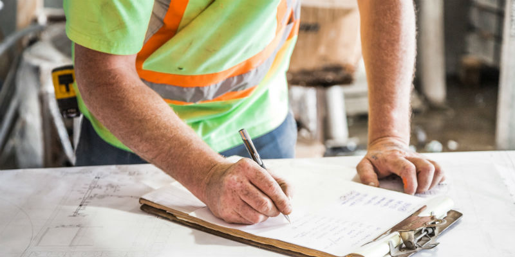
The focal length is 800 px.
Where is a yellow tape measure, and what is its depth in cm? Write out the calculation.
Location: (65, 90)
Opposite edges: (61, 67), (70, 117)
Apparent span = sqrt((70 - 61)^2 + (117 - 67)^2) = 51 px
True span ≈ 8.0 cm
Depth = focal length * true span / apparent span = 800 * 8.0 / 51 = 125.5 cm
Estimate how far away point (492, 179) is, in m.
1.083
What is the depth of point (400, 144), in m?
1.136
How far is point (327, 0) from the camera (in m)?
1.690
